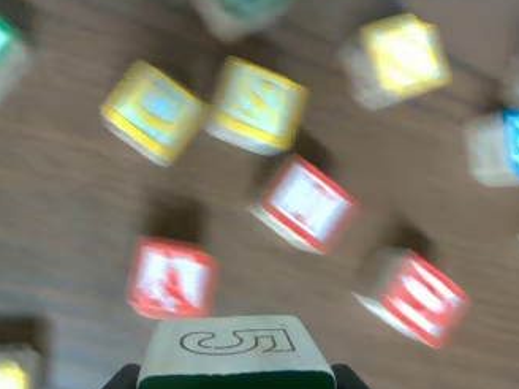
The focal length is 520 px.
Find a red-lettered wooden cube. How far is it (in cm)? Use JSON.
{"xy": [307, 204], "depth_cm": 22.8}
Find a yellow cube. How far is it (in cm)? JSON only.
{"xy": [152, 111], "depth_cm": 21.5}
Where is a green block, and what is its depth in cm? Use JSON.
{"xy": [236, 386], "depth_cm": 7.6}
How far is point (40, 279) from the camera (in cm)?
23.5
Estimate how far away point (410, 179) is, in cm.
27.0
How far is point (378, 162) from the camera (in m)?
0.267
